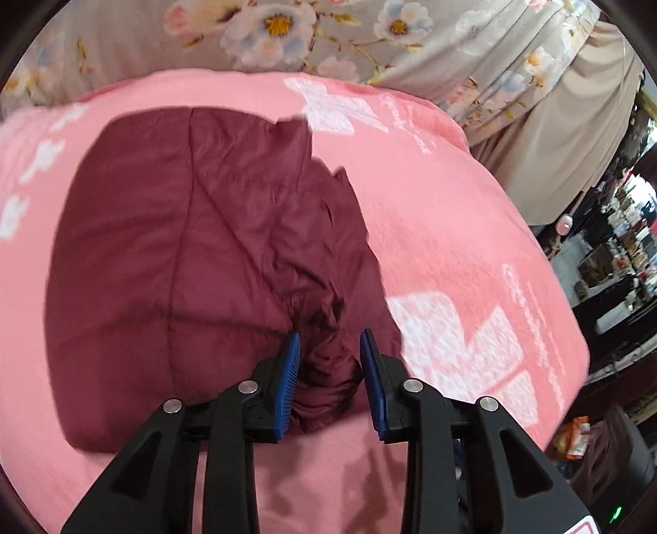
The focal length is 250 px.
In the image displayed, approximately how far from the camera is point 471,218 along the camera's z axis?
41.5cm

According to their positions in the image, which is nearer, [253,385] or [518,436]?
[518,436]

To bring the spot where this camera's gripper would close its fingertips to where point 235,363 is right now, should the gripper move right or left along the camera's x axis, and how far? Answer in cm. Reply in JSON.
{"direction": "left", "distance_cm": 5.5}

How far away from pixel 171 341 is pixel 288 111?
441 millimetres

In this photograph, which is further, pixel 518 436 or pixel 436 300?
pixel 436 300

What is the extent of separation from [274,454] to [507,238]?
0.55 metres

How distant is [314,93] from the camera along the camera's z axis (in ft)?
1.58

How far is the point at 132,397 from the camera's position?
0.10m

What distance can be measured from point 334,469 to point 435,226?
336 mm

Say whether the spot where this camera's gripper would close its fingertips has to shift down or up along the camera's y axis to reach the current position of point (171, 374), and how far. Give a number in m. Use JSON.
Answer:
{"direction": "down", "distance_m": 0.023}

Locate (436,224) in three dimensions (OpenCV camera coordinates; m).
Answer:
(0.164, -0.079, 0.360)

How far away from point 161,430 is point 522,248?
0.63 metres

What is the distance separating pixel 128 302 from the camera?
4.93 inches

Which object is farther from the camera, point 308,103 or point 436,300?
point 308,103

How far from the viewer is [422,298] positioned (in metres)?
0.27

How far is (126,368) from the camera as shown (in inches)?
4.26

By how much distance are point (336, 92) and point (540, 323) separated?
692 millimetres

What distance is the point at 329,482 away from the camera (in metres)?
0.14

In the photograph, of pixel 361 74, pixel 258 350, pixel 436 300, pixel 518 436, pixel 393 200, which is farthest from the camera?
pixel 361 74

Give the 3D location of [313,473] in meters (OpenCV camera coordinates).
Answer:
(-0.012, 0.146, 0.145)

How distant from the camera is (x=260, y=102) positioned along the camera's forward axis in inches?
15.11

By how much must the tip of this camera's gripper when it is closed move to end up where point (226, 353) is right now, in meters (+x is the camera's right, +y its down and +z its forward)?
(-0.061, 0.011, 0.005)

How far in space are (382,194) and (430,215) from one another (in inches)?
3.31

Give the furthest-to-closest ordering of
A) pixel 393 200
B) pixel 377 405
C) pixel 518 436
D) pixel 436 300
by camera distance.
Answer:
1. pixel 393 200
2. pixel 436 300
3. pixel 377 405
4. pixel 518 436

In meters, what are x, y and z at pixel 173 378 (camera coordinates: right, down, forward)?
(-0.091, 0.061, 0.120)

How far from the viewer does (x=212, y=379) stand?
0.417 ft

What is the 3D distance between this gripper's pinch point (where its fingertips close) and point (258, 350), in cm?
4.4
